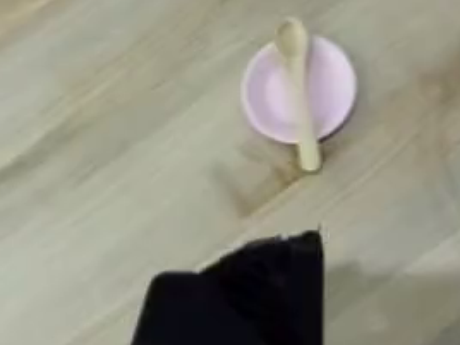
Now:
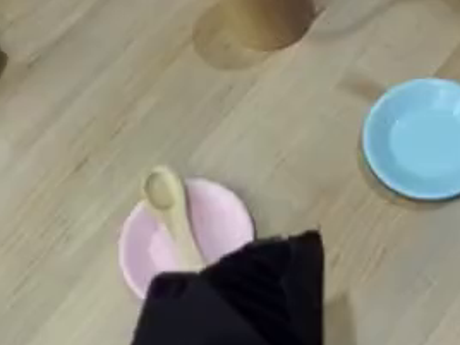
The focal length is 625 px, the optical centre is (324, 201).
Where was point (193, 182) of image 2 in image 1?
[317, 39]
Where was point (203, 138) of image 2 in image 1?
[334, 2]
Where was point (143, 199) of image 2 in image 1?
[273, 41]
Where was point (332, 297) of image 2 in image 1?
[404, 166]
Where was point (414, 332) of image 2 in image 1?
out of view
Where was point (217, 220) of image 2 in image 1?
[328, 78]
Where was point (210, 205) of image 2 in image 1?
[326, 63]
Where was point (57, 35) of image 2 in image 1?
out of view
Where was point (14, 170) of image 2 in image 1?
out of view
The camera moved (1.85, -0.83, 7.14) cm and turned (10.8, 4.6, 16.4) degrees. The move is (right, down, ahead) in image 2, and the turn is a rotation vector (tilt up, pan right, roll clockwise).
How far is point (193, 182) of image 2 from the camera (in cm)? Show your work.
Same point in image 1: (317, 39)
Lens distortion: small
Corrected for the turn = (317, 39) rotated by (-10.8, -4.6, -16.4) degrees = (240, 173)
Shift in x = 240 - 193 = 47 px
Pixels from centre = 240 - 324 = -84 px
Depth = (focal length × move right - pixels from centre × move ahead) / shift = (625 × 1.85 - (-84) × 7.14) / 47 = (1156.25 - (-599.76)) / 47 = 1756.01 / 47 = 37.4 cm
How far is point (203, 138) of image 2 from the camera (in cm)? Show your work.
Same point in image 1: (334, 2)
Lens distortion: small
Corrected for the turn = (334, 2) rotated by (-10.8, -4.6, -16.4) degrees = (247, 136)
Shift in x = 247 - 203 = 44 px
Pixels from centre = 247 - 324 = -77 px
Depth = (focal length × move right - pixels from centre × move ahead) / shift = (625 × 1.85 - (-77) × 7.14) / 44 = (1156.25 - (-549.78)) / 44 = 1706.03 / 44 = 38.8 cm
